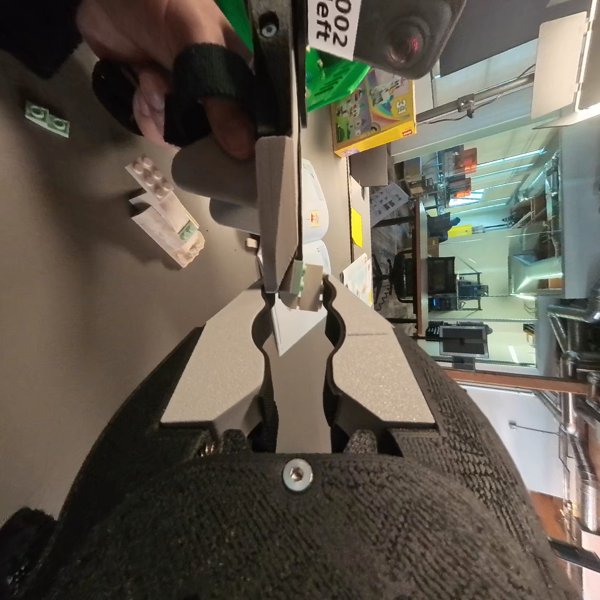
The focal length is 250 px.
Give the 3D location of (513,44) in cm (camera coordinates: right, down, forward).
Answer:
(136.1, -162.4, 160.2)

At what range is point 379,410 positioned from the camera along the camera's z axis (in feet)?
0.217

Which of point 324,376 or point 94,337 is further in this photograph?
point 324,376

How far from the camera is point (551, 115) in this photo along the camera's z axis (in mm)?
3830

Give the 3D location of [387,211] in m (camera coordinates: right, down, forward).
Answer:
(0.817, -0.828, 2.345)

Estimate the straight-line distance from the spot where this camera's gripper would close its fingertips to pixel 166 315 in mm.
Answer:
110

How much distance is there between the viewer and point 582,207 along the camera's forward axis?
3.655m

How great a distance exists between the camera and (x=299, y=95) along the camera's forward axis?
137mm

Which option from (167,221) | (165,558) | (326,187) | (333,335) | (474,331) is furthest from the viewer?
(474,331)

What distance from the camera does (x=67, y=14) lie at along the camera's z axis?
12.3cm

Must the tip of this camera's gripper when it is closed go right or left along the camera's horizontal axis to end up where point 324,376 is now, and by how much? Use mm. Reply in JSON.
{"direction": "right", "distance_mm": 41}

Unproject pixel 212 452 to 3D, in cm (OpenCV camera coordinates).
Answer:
(-2.3, 3.9, 6.4)

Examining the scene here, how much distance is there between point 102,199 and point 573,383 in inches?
222.38

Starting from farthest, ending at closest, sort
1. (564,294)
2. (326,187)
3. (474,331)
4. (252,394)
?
(564,294) → (474,331) → (326,187) → (252,394)

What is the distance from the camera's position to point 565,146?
12.196 feet

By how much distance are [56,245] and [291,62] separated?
0.487ft

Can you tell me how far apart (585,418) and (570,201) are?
3227 mm

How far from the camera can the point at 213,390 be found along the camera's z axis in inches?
2.81

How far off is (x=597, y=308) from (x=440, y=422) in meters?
5.299

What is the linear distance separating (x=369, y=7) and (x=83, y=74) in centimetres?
16.7

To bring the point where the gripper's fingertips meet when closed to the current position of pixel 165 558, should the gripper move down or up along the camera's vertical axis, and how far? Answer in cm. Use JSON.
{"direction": "down", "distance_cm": 5.5}

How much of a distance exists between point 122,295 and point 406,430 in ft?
0.586

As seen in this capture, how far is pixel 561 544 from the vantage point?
209.2 centimetres

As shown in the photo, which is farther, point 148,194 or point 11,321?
point 148,194

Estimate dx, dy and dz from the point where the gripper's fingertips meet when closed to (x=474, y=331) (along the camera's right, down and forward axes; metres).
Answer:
(1.314, 0.253, 1.745)

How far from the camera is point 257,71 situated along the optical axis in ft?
0.323
